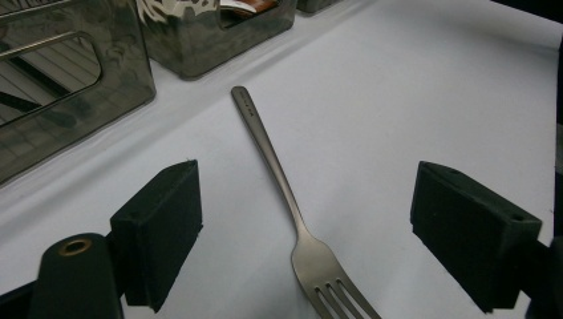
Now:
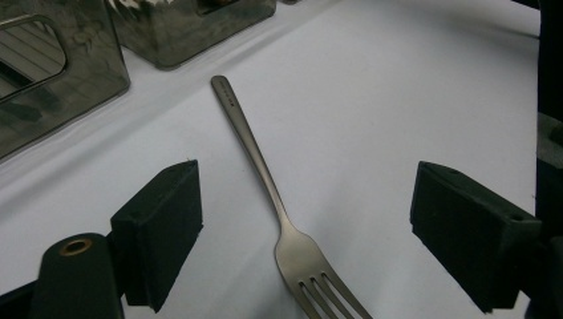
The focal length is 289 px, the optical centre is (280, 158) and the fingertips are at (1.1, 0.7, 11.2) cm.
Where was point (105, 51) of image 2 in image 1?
[135, 62]
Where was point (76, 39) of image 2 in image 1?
[110, 53]
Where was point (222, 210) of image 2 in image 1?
[240, 216]
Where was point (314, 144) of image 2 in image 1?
[330, 153]
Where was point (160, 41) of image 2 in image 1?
[184, 53]
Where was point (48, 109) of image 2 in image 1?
[82, 117]
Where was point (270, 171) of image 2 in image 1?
[288, 180]
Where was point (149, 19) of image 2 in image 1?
[175, 32]
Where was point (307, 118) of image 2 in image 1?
[324, 129]
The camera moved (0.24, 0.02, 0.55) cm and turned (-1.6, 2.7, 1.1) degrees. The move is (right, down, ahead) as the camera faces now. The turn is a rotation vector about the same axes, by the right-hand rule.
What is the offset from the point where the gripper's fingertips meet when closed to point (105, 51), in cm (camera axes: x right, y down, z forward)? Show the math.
In image 1: (135, 62)
Lens distortion: small
With the camera's turn undone = (135, 62) rotated by (1.6, -2.7, -1.1) degrees = (114, 53)
Shift in x = 114 − 105 = 9 px, too small to triangulate
Depth by eye ≈ 16.7 cm
Right of the camera = (x − centre x) × depth / focal length = (105 − 280) × 16.7 / 289 = -10.1 cm
Down from the camera = (y − centre y) × depth / focal length = (51 − 158) × 16.7 / 289 = -6.2 cm
From the fingertips = (right, down, depth) − fingertips = (-10.1, -6.2, 16.7) − (1.1, 0.7, 11.2) = (-11.2, -6.9, 5.5) cm
Between the fingers? no
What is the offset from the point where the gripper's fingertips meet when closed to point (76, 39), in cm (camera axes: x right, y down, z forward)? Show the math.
In image 1: (110, 53)
Lens distortion: small
With the camera's turn undone = (110, 53) rotated by (1.6, -2.7, -1.1) degrees = (87, 44)
Shift in x = 87 − 76 = 11 px
Pixels from centre = 87 − 280 = -193 px
Depth = (focal length × move right − pixels from centre × move ahead) / shift = (289 × 0.24 − (-193) × 0.55) / 11 = (69.36 − (-106.15)) / 11 = 175.51 / 11 = 16.0 cm
Right of the camera ≈ -11.5 cm
Down from the camera ≈ -6.7 cm
From the fingertips = (right, down, depth) − fingertips = (-11.5, -6.7, 16.0) − (1.1, 0.7, 11.2) = (-12.6, -7.4, 4.8) cm
Between the fingers? no
